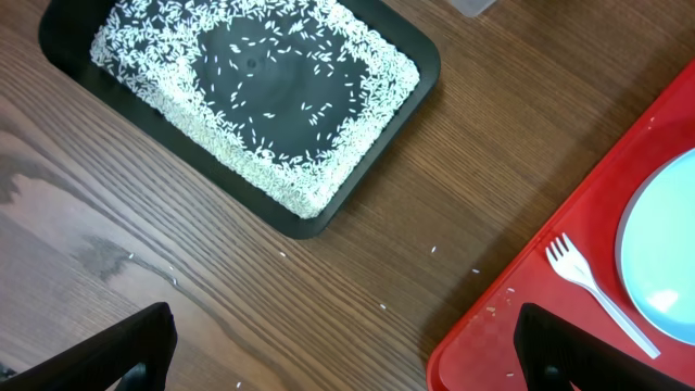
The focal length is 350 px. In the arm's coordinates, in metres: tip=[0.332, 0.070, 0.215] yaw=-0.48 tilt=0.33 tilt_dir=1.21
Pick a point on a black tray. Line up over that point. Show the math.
Black tray: at (282, 98)
Where the gripper would land: (357, 202)
Offset right in the image ≈ -0.065 m
Offset up in the image ≈ 0.090 m
Image right, in the arm's axes = (cos(yaw), sin(yaw)) = (cos(-0.48), sin(-0.48)) = (0.887, -0.462)
Image up, in the arm's axes = (-sin(yaw), cos(yaw)) = (0.462, 0.887)
Move = offset right × image right + offset up × image up = -0.065 × (0.887, -0.462) + 0.090 × (0.462, 0.887) = (-0.016, 0.110) m
Target = tip + move = (0.332, 0.070) + (-0.016, 0.110) = (0.316, 0.180) m
Distance to move = √((-0.016)² + 0.110²) = 0.111 m
Lined up before the move (within 0.02 m)? 0.111 ≥ 0.02, so no
